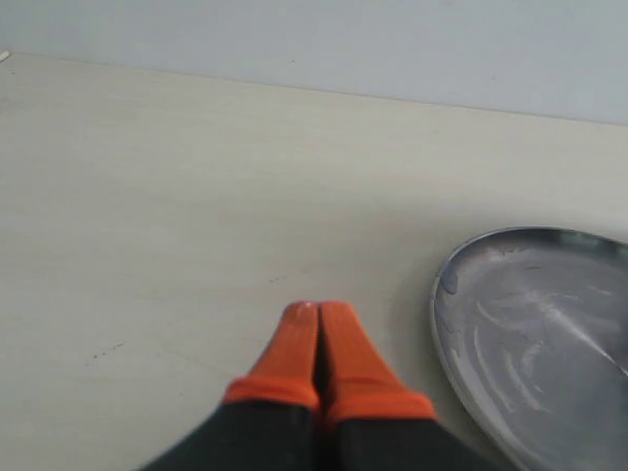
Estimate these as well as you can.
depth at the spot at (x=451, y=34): 60.5 centimetres
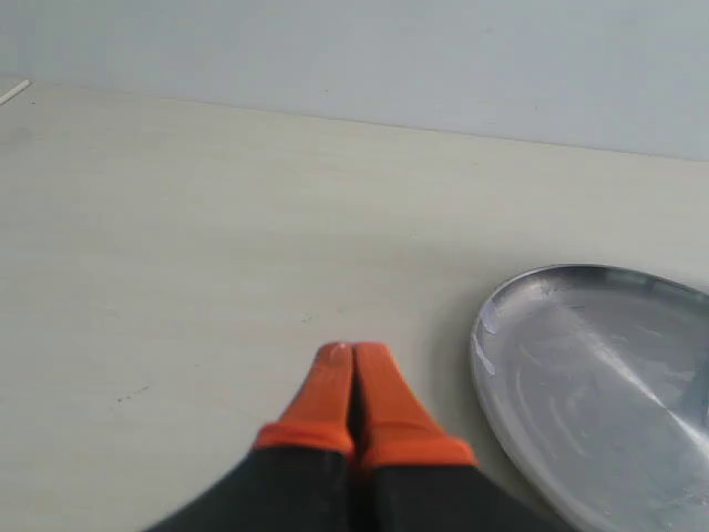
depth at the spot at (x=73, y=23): 60.2 centimetres
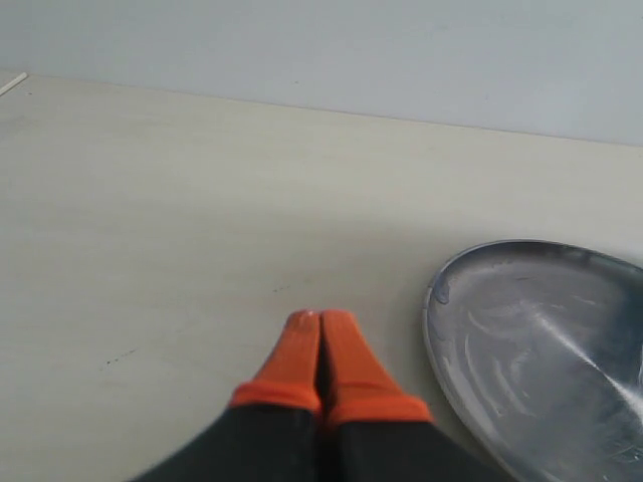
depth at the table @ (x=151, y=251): 39.1 centimetres
